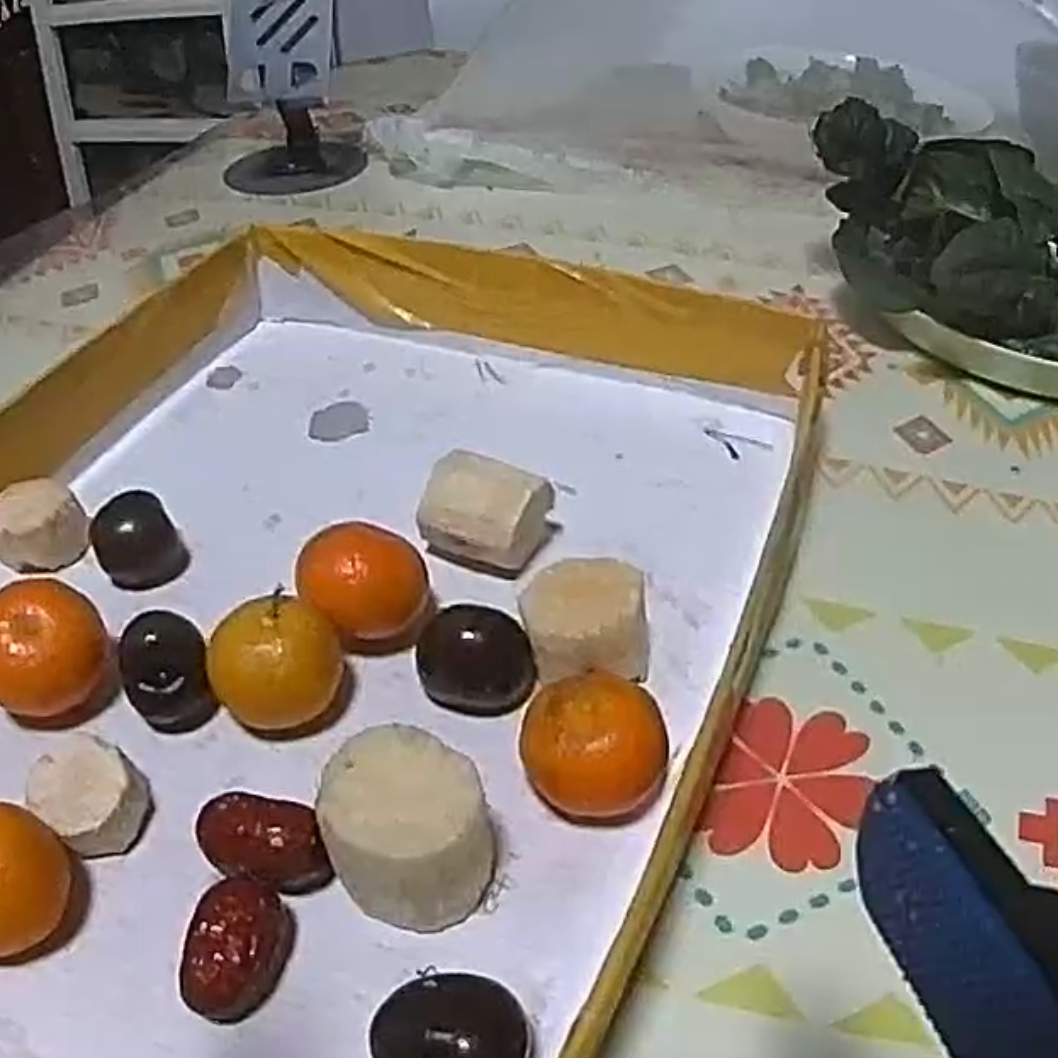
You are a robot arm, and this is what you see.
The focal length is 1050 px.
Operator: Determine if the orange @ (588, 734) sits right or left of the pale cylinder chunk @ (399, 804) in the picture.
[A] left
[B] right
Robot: [B] right
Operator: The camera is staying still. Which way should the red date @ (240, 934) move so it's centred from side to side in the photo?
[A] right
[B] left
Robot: [A] right
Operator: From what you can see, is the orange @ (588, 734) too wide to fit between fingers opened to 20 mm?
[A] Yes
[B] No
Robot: [A] Yes
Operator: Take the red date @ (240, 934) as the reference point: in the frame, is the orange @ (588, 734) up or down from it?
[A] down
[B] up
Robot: [B] up
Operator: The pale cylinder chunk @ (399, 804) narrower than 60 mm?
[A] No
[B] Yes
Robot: [B] Yes
